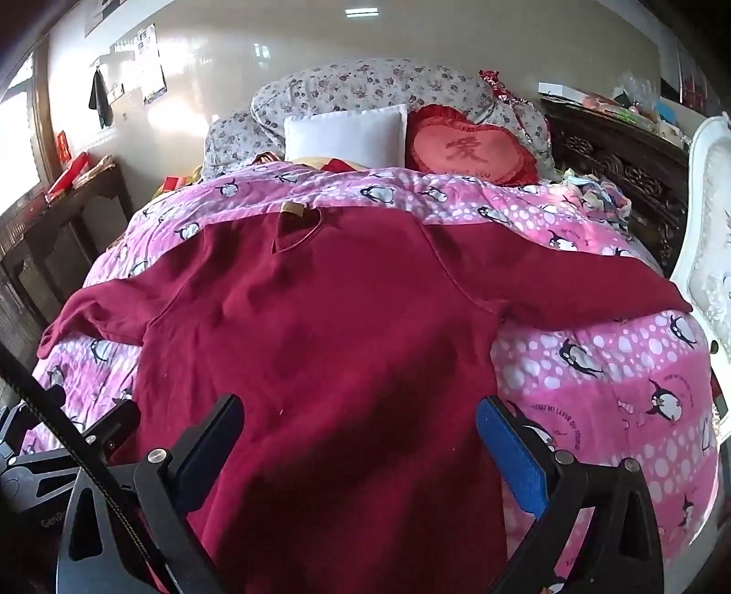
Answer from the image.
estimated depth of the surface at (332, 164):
69.3 centimeters
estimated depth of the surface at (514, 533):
12.6 centimeters
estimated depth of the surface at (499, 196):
43.2 centimeters
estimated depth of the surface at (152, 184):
126.4 centimeters
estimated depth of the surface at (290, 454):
17.1 centimeters
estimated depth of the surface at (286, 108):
78.2 centimeters
